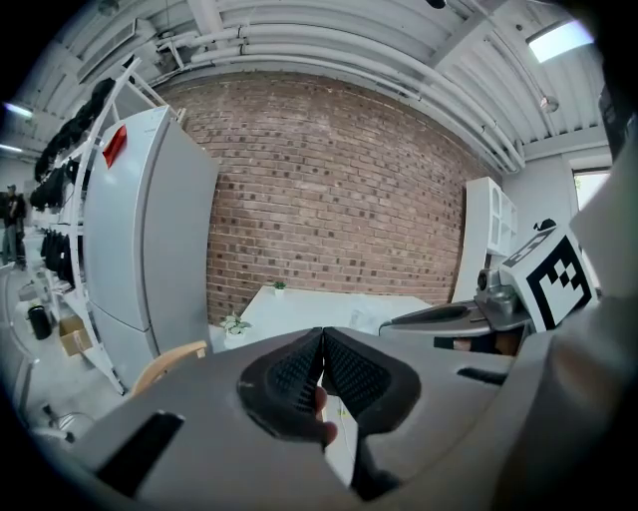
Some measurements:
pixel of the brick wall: (339, 190)
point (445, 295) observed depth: 1.28 meters.
